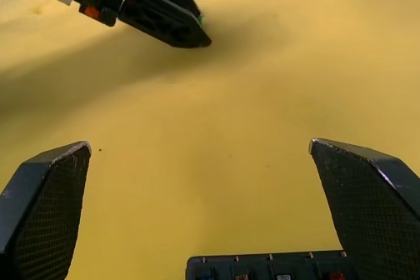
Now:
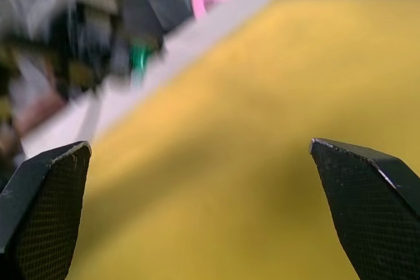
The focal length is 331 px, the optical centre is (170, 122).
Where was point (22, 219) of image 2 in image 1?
on the gripper
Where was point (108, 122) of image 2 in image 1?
out of view
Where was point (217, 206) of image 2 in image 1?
[177, 79]
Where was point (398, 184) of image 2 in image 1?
on the gripper
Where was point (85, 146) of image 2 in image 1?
on the gripper
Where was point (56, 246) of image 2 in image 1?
on the gripper
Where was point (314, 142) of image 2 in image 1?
on the gripper
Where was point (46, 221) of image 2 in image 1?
on the gripper
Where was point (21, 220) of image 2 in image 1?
on the gripper
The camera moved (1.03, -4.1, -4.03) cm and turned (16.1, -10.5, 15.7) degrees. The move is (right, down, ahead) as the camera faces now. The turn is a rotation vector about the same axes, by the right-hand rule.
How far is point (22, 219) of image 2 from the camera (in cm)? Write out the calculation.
Same point in image 1: it moves with the camera, so can't triangulate
Depth ≈ 5.9 cm
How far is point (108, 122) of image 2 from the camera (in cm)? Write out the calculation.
Same point in image 1: out of view, so can't triangulate
Depth ≈ 52.1 cm
